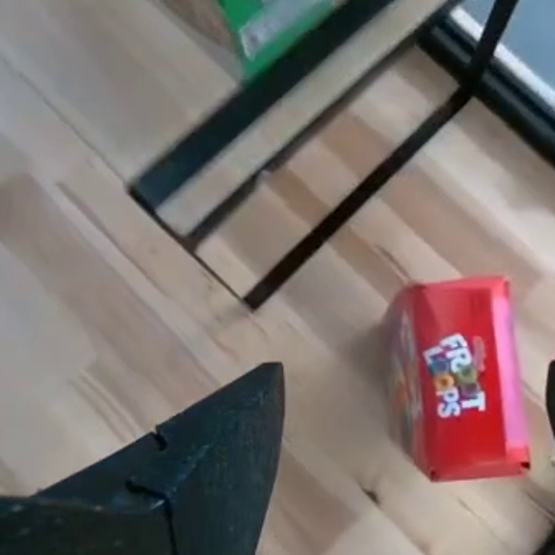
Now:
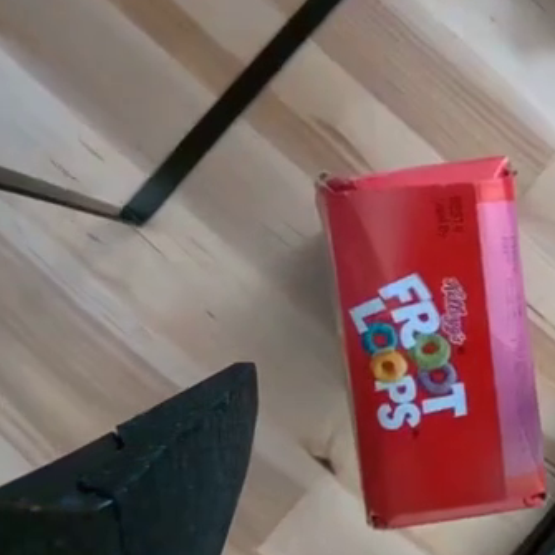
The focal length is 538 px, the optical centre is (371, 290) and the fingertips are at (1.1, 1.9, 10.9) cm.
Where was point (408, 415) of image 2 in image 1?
[454, 409]
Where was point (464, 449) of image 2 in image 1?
[484, 430]
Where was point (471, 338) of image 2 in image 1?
[488, 368]
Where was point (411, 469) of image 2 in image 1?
[454, 441]
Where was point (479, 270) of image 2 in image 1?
[493, 334]
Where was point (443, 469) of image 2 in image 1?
[472, 441]
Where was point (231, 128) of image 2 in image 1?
[319, 250]
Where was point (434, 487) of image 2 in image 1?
[468, 452]
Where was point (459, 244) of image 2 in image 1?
[482, 319]
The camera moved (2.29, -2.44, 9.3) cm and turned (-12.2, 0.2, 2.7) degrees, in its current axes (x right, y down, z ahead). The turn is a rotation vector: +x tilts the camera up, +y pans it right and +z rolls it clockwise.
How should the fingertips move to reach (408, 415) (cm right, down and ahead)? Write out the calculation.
In image 1: (454, 409)
Lens distortion: small
Without the rotation = (454, 409) rotated by (12.2, -0.2, -2.7) degrees = (453, 289)
Disparity in y = 289 - 415 = -126 px
Pixels from centre = 289 - 290 = -1 px
Depth = (focal length * move down - pixels from centre * move ahead) / disparity = (538 * (-2.44) - (-1) * 9.3) / (-126) = (-1312.72 - (-9.3)) / (-126) = -1303.42 / (-126) = 10.3 cm
Right of the camera = (x - centre x) * depth / focal length = (408 - 371) * 10.3 / 538 = 0.7 cm
Down from the camera = (y - centre y) * depth / focal length = (415 - 290) * 10.3 / 538 = 2.4 cm
From the fingertips = (right, down, depth) - fingertips = (0.7, 2.4, 10.3) - (1.1, 1.9, 10.9) = (-0.4, 0.5, -0.6) cm
Between the fingers? yes
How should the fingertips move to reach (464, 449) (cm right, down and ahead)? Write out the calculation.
In image 1: (484, 430)
Lens distortion: small
Without the rotation = (484, 430) rotated by (12.2, -0.2, -2.7) degrees = (482, 307)
Disparity in y = 307 - 449 = -142 px
Pixels from centre = 307 - 290 = 17 px
Depth = (focal length * move down - pixels from centre * move ahead) / disparity = (538 * (-2.44) - 17 * 9.3) / (-142) = (-1312.72 - 158.1) / (-142) = -1470.82 / (-142) = 10.4 cm
Right of the camera = (x - centre x) * depth / focal length = (464 - 371) * 10.4 / 538 = 1.8 cm
Down from the camera = (y - centre y) * depth / focal length = (449 - 290) * 10.4 / 538 = 3.1 cm
From the fingertips = (right, down, depth) - fingertips = (1.8, 3.1, 10.4) - (1.1, 1.9, 10.9) = (0.7, 1.2, -0.5) cm
Between the fingers? yes
